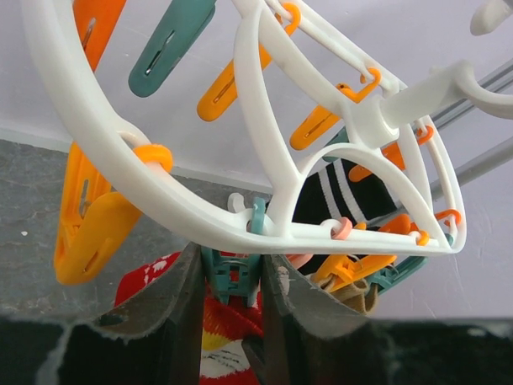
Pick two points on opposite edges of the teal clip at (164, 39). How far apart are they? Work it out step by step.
Real size ≈ 1.5 cm
Edge pixels: (154, 32), (183, 54)
Apparent size = sqrt((183 - 154)^2 + (54 - 32)^2) = 36 px
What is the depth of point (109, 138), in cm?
8.4
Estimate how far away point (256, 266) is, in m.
0.13
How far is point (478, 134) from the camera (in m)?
0.68
